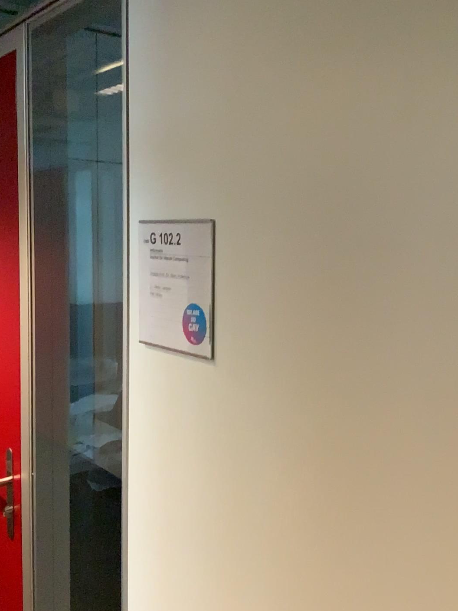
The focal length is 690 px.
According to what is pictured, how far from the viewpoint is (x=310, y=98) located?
853 millimetres

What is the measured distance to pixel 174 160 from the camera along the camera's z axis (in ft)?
3.63

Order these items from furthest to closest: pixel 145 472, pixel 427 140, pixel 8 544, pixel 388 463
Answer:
pixel 8 544 > pixel 145 472 > pixel 388 463 > pixel 427 140

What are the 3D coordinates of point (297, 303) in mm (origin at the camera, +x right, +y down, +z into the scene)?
(89, -3, 894)

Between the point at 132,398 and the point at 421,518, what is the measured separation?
635mm

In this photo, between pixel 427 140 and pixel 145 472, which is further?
pixel 145 472

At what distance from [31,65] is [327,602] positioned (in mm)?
1340

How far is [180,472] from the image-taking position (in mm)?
1141

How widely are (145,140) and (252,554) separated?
0.68m

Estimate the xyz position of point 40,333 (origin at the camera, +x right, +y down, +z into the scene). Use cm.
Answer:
(-45, 6, 166)

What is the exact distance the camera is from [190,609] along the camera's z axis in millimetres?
1145

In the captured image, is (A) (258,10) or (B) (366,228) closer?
(B) (366,228)

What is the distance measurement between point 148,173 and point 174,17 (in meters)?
0.25

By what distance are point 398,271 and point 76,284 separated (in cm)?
109

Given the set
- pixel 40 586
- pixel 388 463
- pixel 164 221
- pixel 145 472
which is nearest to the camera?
pixel 388 463

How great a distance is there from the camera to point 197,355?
42.7 inches

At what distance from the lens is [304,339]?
0.89m

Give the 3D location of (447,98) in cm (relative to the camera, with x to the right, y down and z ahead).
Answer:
(22, -21, 69)

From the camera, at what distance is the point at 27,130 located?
1622 millimetres

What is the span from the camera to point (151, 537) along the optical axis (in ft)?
4.03

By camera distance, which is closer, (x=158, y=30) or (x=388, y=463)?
(x=388, y=463)

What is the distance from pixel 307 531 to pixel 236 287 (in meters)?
0.34

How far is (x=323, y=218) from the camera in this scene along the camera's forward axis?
0.85 metres
